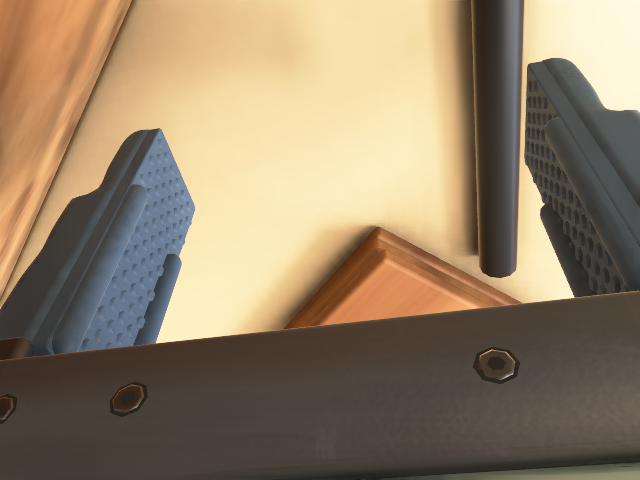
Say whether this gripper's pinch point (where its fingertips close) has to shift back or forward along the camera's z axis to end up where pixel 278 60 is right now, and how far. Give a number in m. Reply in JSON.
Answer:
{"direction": "forward", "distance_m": 0.046}

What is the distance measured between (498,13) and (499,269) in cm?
10.8

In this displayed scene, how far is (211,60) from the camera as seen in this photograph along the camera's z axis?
0.20 metres

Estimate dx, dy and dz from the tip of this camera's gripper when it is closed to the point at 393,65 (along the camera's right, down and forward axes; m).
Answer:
(0.019, -0.035, 0.045)

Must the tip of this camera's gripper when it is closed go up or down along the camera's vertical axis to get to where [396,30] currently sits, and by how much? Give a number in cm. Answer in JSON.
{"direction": "up", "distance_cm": 4.5}

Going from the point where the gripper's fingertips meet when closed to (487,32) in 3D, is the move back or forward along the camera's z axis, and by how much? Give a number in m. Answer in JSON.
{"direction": "forward", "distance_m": 0.022}

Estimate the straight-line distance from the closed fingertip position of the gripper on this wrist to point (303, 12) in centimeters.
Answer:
6.2

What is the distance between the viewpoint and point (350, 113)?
209 mm

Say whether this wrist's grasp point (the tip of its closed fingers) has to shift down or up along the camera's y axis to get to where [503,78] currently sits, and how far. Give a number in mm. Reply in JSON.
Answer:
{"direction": "up", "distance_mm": 26}

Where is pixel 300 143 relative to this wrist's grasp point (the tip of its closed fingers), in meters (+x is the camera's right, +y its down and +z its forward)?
(-0.014, -0.012, 0.067)

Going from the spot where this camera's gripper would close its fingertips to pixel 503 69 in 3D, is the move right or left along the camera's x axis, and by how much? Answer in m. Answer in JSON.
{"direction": "right", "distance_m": 0.053}

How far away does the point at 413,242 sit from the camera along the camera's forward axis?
24.9 centimetres

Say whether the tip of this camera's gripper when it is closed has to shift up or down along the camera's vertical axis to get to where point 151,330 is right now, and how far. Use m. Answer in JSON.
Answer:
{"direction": "down", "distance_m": 0.047}

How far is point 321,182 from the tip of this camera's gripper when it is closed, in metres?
0.08

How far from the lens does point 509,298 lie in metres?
0.26

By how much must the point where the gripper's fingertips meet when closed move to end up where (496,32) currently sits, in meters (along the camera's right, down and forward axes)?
(0.048, -0.038, 0.021)

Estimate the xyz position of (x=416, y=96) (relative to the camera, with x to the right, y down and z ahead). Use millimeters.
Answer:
(35, -53, 204)

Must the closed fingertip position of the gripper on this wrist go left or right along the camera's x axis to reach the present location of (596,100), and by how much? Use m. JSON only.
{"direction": "right", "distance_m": 0.051}
